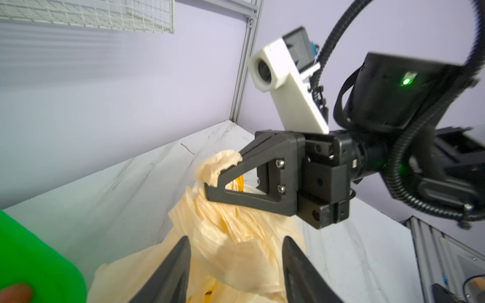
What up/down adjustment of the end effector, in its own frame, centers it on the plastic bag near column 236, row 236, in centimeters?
Down 3.1 cm.
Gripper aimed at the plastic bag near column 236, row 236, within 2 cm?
Nope.
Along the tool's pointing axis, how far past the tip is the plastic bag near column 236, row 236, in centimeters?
~3.1 cm.
